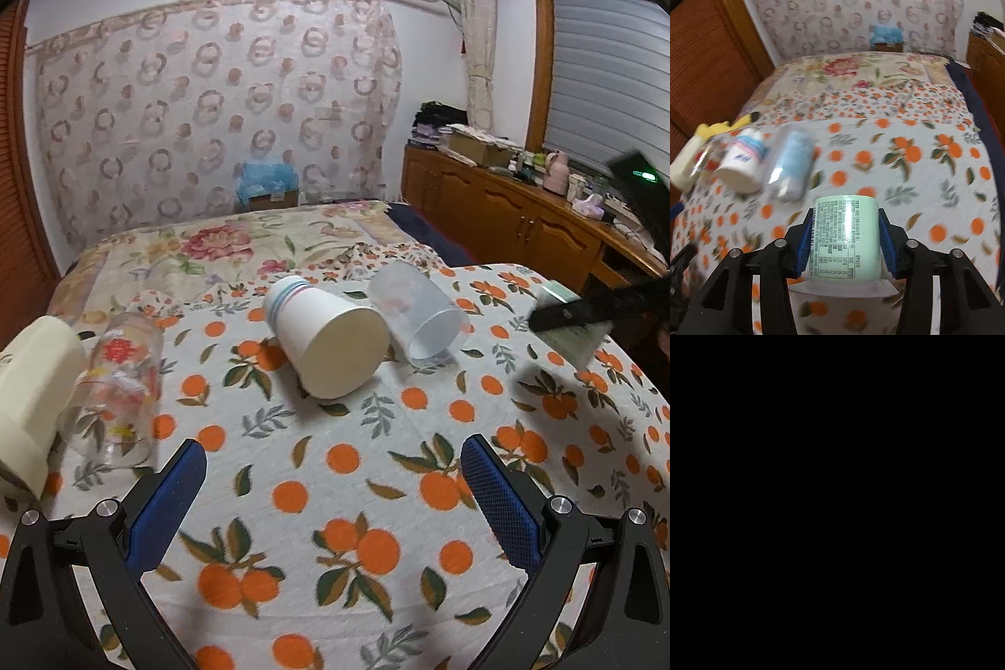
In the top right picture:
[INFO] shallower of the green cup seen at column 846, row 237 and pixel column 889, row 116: the green cup seen at column 846, row 237
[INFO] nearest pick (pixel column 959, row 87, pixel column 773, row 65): pixel column 959, row 87
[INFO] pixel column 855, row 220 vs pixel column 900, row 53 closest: pixel column 855, row 220
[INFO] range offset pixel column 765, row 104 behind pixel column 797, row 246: 0.726 meters
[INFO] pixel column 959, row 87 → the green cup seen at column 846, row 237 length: 1.003 meters
